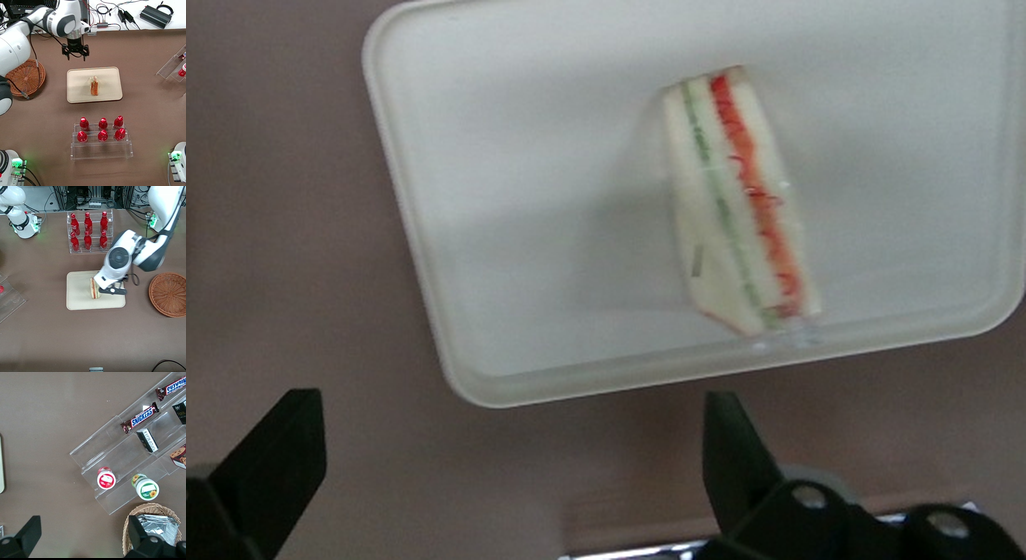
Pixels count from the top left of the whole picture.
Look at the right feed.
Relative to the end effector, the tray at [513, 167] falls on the left.
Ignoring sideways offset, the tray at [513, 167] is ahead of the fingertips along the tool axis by 23.4 cm.
